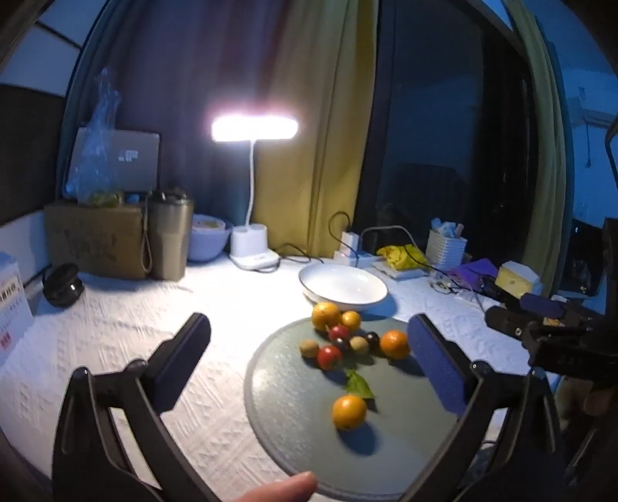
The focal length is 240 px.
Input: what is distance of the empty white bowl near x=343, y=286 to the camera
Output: About 48.9 cm
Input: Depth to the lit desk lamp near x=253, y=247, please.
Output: About 54.5 cm
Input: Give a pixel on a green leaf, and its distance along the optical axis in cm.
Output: x=359, y=384, 23.6 cm
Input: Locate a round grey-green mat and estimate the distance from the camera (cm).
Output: x=294, y=436, 16.5 cm
